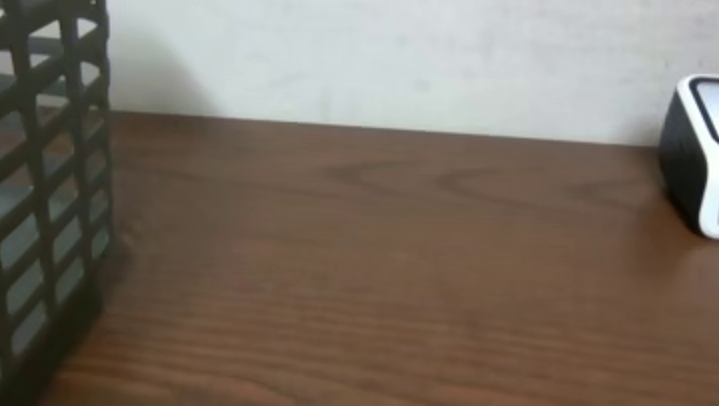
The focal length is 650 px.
* **closest to lens, point (272, 95) or point (468, 347):** Point (468, 347).
